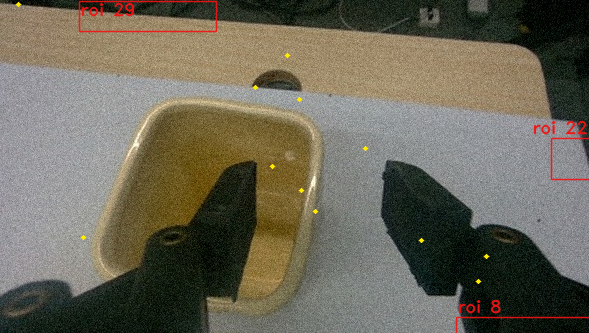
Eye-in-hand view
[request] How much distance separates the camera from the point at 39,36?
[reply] 32.8 cm
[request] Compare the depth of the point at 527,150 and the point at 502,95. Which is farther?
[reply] the point at 502,95
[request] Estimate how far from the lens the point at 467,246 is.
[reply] 7.2 cm
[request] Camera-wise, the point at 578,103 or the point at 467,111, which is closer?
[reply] the point at 467,111
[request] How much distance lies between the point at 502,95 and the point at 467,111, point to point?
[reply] 5.7 cm
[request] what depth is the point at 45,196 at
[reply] 23.9 cm
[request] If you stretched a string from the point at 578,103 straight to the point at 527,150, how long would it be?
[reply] 99.7 cm
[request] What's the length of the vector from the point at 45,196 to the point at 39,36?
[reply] 20.4 cm
